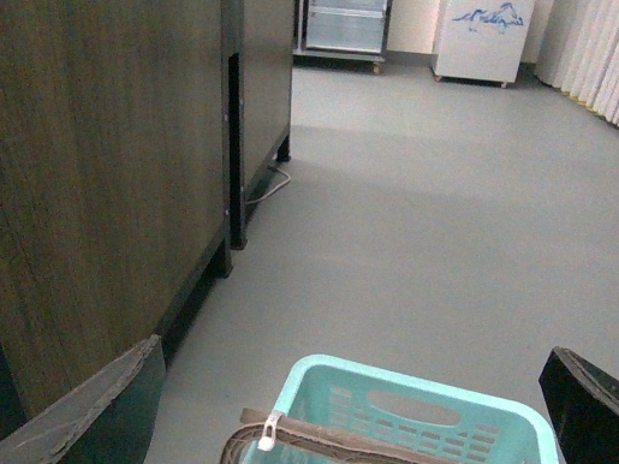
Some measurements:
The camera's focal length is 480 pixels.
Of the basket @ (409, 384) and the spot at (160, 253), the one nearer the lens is the basket @ (409, 384).
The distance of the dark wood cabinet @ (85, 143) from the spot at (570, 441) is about 50 cm.
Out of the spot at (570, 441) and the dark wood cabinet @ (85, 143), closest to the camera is the spot at (570, 441).
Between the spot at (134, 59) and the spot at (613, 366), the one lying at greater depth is the spot at (613, 366).
